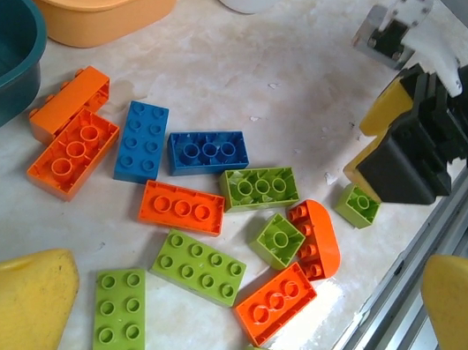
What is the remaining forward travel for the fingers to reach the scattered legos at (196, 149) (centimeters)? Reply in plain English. Around 18.7 cm forward.
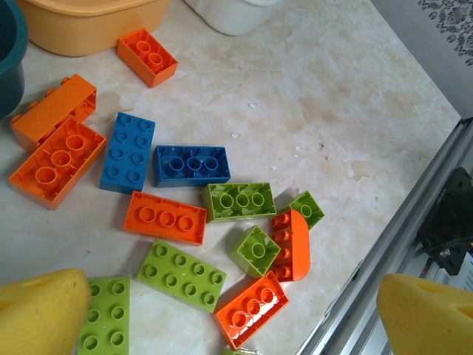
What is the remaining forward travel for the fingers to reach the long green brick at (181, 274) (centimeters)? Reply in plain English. Around 9.5 cm forward.
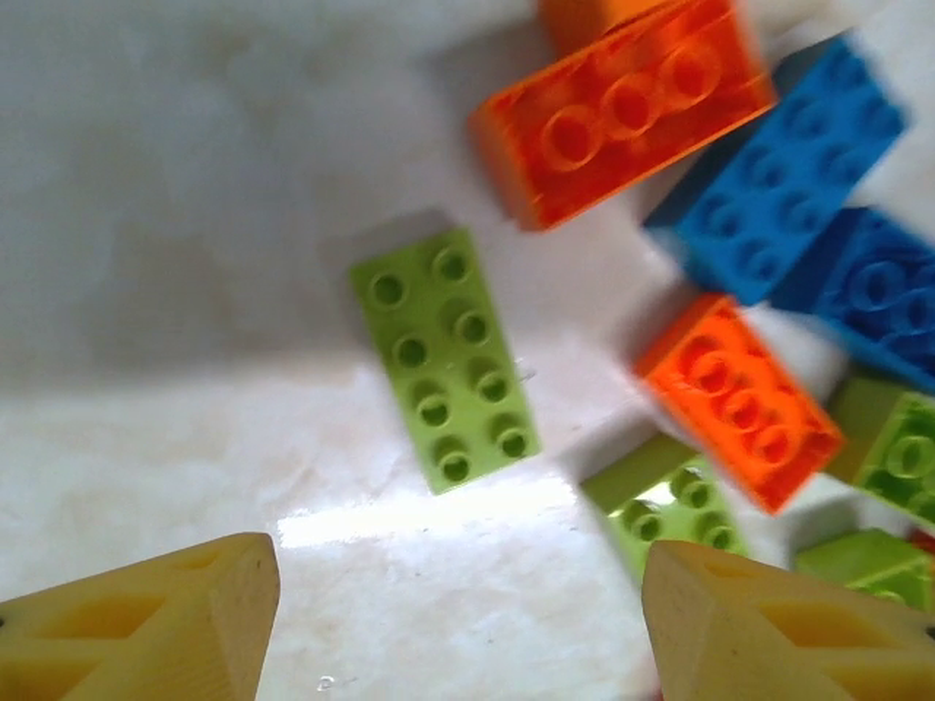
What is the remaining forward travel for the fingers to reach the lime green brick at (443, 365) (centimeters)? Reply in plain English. Around 5.9 cm forward.
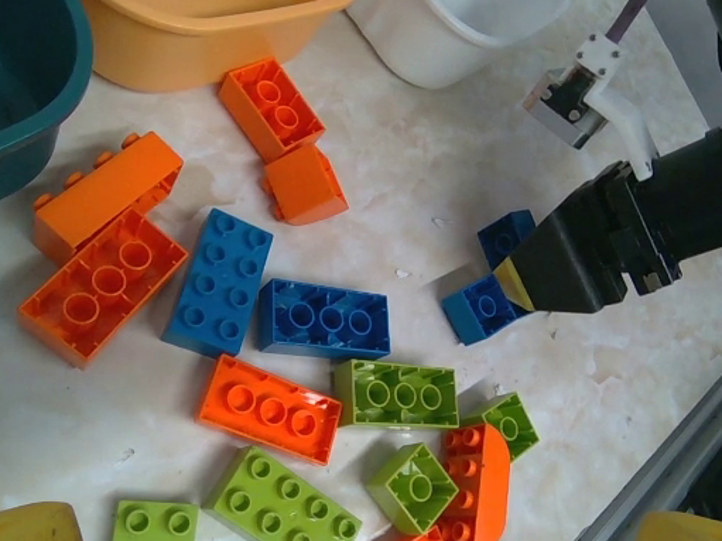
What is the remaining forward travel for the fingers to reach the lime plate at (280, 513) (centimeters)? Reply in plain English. Around 10.9 cm forward.
